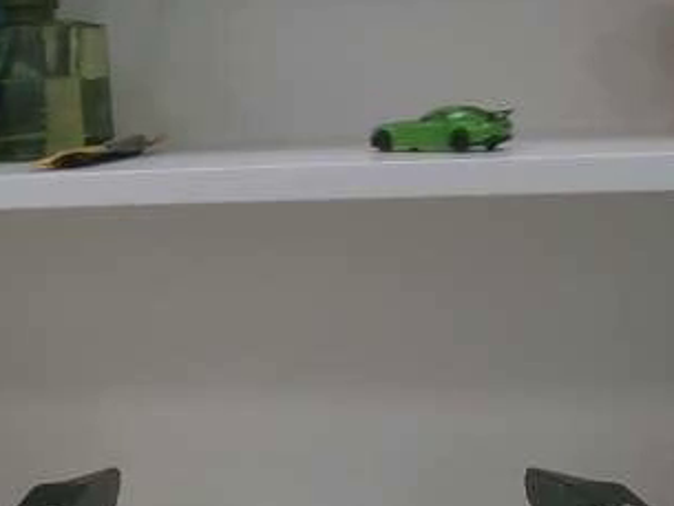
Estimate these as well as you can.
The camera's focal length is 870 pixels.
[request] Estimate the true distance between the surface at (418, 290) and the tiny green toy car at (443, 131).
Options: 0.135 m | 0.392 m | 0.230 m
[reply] 0.230 m
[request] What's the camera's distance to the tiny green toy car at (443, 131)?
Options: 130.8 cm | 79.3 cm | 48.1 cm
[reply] 48.1 cm
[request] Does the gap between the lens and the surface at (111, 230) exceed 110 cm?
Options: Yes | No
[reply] No
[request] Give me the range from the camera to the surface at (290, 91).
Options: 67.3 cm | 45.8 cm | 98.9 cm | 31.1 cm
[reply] 67.3 cm
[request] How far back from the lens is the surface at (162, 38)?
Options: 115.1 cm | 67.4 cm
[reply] 67.4 cm
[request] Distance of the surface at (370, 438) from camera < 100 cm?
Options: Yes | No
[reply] Yes
